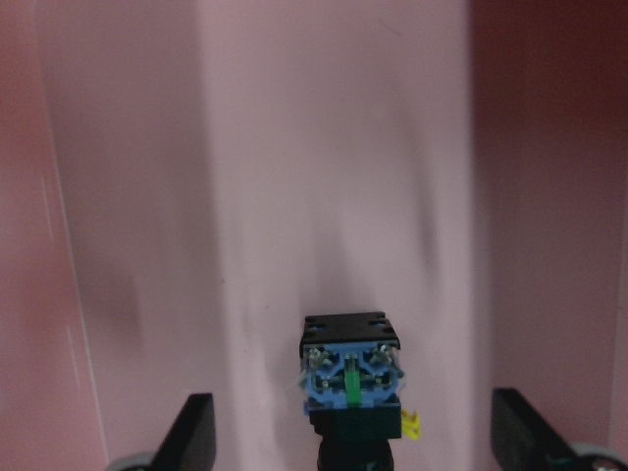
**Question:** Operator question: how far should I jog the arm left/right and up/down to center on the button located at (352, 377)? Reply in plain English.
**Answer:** The sideways and vertical offset from the gripper's axis to the button located at (352, 377) is 0.1 cm right and 1.0 cm up.

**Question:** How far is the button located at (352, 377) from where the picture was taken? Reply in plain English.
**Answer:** The camera sees the button located at (352, 377) at a depth of 15.5 cm.

